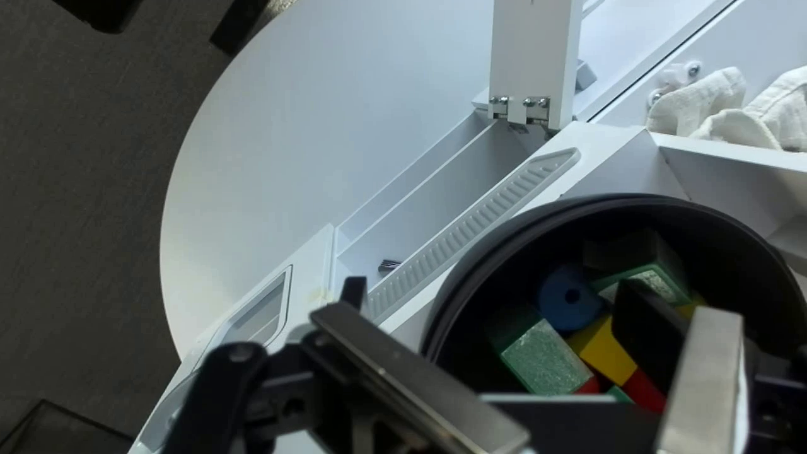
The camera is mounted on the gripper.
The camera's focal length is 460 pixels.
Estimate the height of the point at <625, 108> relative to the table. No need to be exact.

It's 359 millimeters up.

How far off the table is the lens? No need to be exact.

It's 678 millimeters up.

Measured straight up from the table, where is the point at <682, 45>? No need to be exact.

It's 354 millimeters up.

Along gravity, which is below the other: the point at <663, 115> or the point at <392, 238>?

It's the point at <392, 238>.

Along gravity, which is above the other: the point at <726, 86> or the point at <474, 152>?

It's the point at <726, 86>.

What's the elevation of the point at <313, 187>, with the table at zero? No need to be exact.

Its height is 0 millimeters.

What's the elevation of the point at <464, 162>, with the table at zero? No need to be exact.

It's 180 millimeters up.

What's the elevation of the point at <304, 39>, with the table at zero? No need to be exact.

It's 0 millimeters up.

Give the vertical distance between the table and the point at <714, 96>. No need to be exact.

Its height is 382 millimeters.

